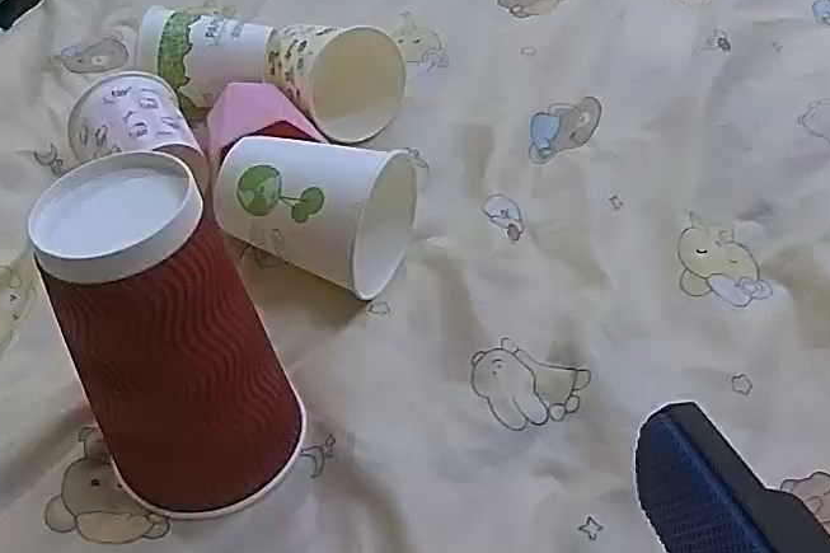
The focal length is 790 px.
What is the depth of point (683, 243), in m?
0.36
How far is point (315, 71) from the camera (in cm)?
44.5
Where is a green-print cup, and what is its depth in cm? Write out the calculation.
Position in the image: (328, 210)
Edges: (305, 271), (318, 143)
Apparent span = √((318 − 305)² + (271 − 143)²) = 129 px
Physical span ≈ 5.9 cm
Distance = focal length × physical span / apparent span = 790 × 5.9 / 129 = 36.1 cm
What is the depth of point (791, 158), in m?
0.38
